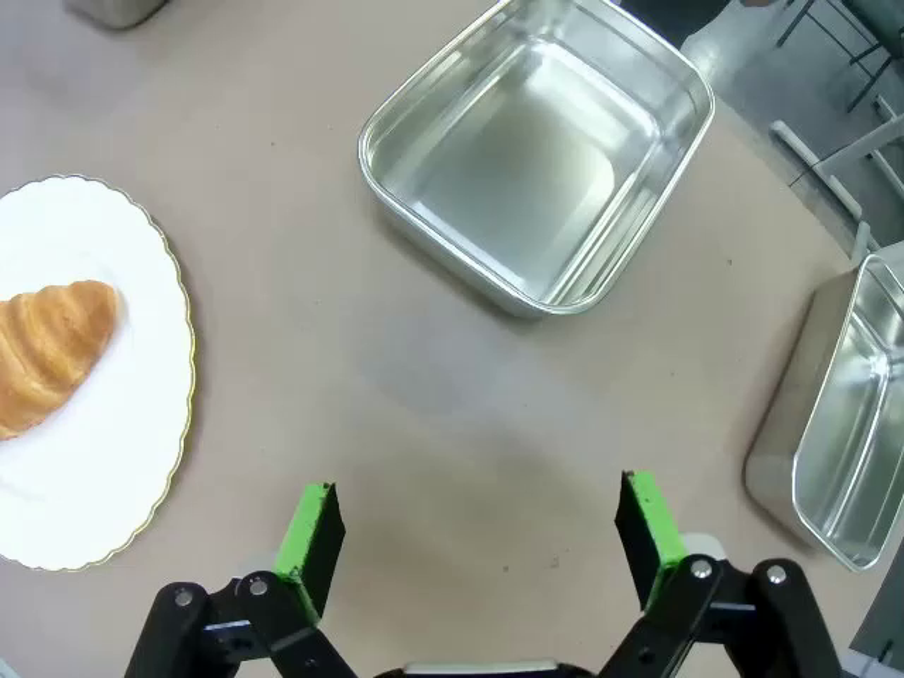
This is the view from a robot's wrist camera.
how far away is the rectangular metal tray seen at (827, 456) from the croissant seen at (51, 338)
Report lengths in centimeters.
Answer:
My estimate is 47.2 cm.
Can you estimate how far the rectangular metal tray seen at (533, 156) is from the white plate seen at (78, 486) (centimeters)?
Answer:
Straight line: 30.8 cm.
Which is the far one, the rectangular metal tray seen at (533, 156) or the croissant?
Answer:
My answer is the rectangular metal tray.
